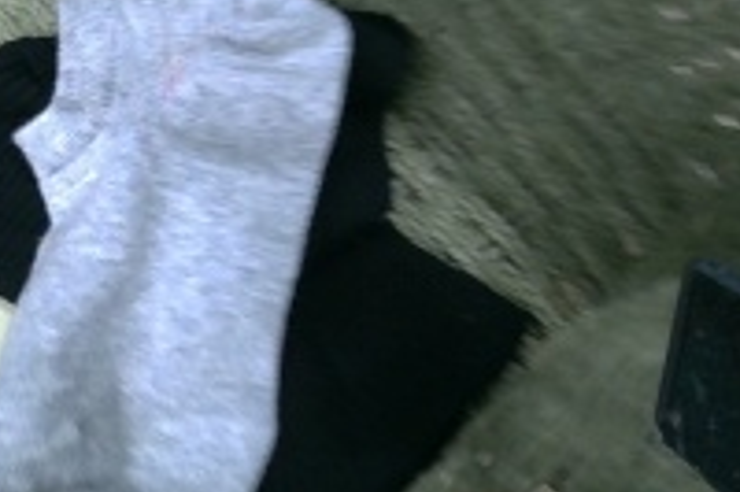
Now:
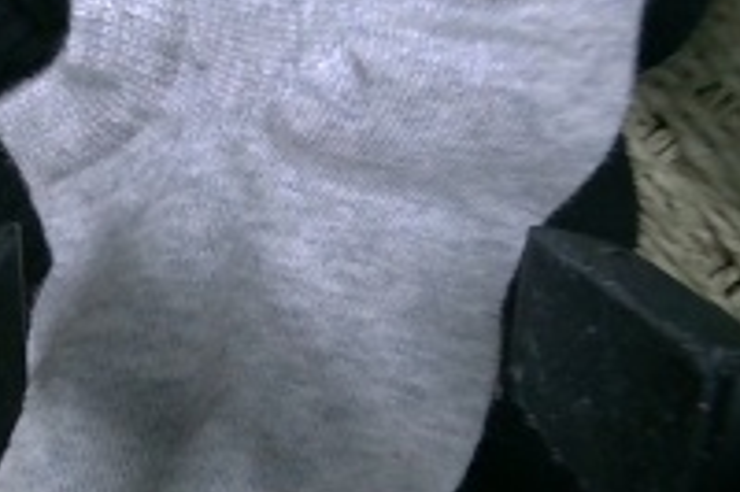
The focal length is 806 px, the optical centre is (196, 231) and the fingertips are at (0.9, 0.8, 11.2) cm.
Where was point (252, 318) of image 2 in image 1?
[160, 240]
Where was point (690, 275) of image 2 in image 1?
[453, 239]
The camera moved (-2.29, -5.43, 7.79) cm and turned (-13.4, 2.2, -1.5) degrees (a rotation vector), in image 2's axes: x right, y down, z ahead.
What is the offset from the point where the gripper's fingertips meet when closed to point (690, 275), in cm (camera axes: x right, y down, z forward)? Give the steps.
Same point in image 1: (453, 239)
Lens distortion: small
Without the rotation = (453, 239) rotated by (13.4, -2.2, 1.5) degrees = (427, 55)
Parallax in x = 427 - 690 = -263 px
Pixels from centre = 427 - 196 = 231 px
Depth = (focal length × move right - pixels from centre × move ahead) / parallax = (806 × (-2.29) - 231 × 7.79) / (-263) = (-1845.74 - 1799.49) / (-263) = -3645.23 / (-263) = 13.9 cm
Right of the camera = (x - centre x) × depth / focal length = (690 - 196) × 13.9 / 806 = 8.5 cm
Down from the camera = (y - centre y) × depth / focal length = (275 - 231) × 13.9 / 806 = 0.8 cm
Offset = (right, down, depth) - fingertips = (8.5, 0.8, 13.9) - (0.9, 0.8, 11.2) = (7.6, 0.0, 2.7) cm
If I closed now, would that point be between the fingertips? no
